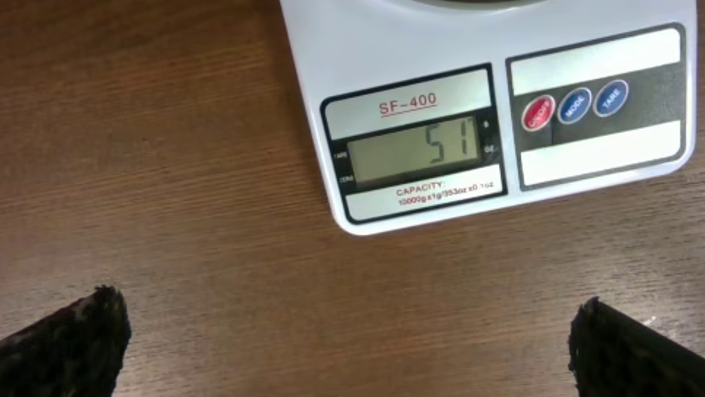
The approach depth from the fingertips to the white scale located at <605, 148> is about 10.4 centimeters.
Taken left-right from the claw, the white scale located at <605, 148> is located 10.1 centimeters right.
